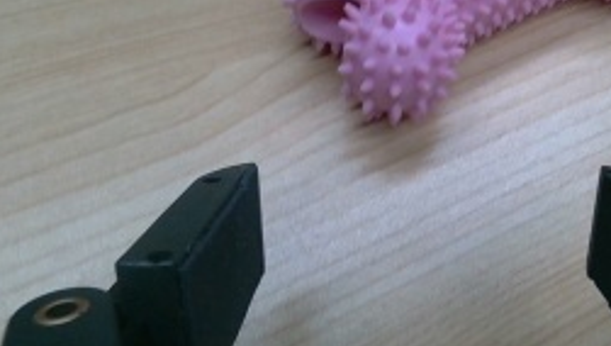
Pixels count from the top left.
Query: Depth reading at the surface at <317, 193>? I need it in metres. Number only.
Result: 0.135
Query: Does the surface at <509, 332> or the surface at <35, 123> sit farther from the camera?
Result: surface at <35, 123>
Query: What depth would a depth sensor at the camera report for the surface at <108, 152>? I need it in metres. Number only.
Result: 0.146
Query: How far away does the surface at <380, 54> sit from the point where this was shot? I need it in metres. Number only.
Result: 0.120
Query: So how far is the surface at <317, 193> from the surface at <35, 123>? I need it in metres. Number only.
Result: 0.080
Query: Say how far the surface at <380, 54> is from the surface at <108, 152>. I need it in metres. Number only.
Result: 0.076
